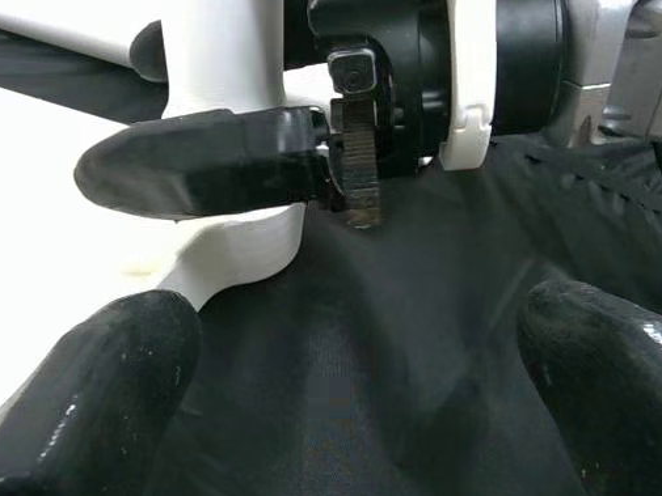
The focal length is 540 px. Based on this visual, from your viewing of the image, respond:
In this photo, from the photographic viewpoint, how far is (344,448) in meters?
0.14

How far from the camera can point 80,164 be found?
0.432 ft

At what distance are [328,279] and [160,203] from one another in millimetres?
74

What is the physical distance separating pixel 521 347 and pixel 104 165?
0.332 feet

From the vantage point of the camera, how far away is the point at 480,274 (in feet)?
0.64

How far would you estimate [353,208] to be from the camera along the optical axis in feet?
0.40

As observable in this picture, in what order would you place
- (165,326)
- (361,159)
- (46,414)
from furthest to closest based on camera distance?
(361,159)
(165,326)
(46,414)

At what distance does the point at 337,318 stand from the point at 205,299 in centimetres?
4.4

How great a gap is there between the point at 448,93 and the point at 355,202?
0.03 meters

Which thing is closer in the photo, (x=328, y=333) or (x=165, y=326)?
(x=165, y=326)

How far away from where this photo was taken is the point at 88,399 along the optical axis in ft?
0.20

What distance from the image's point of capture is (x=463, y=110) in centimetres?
12.5

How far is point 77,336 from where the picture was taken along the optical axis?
73mm

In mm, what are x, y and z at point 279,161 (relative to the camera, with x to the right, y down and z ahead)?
(-11, -19, 118)

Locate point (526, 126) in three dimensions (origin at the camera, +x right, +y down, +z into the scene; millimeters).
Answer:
(51, -32, 143)

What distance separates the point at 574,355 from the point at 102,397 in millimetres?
66

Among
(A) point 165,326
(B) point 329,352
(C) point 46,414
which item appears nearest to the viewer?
(C) point 46,414

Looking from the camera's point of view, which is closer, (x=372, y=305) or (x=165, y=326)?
(x=165, y=326)

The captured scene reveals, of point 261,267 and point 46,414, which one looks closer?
point 46,414

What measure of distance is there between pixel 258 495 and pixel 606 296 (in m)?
0.09

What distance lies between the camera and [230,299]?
0.18m

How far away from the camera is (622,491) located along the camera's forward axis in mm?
67

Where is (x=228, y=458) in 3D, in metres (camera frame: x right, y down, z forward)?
(-0.026, 0.054, 0.134)
